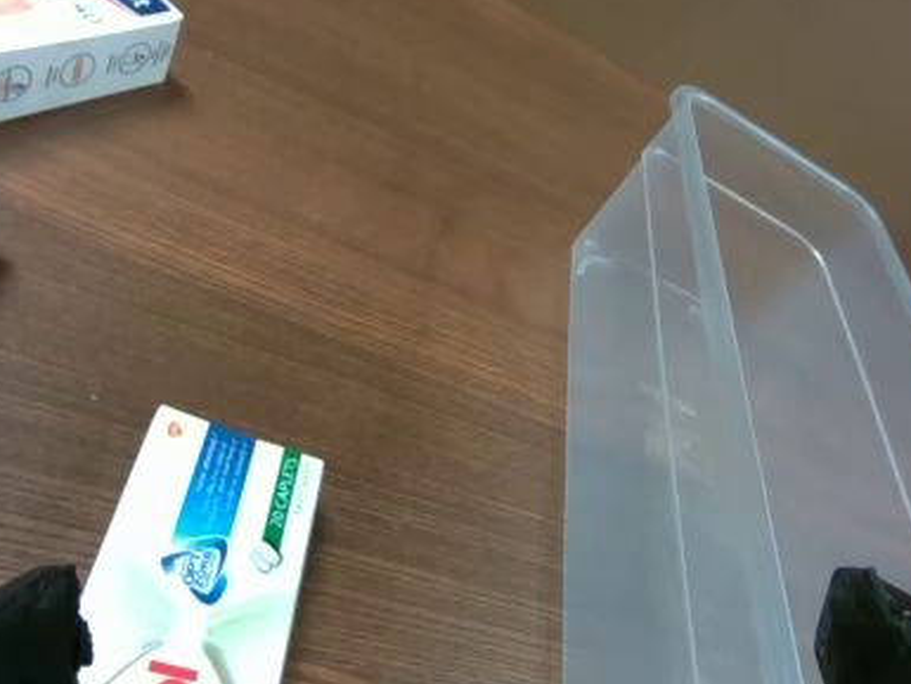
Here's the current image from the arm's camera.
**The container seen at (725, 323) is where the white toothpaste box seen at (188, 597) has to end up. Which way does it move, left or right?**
right

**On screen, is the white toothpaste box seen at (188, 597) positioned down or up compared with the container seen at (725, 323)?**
down

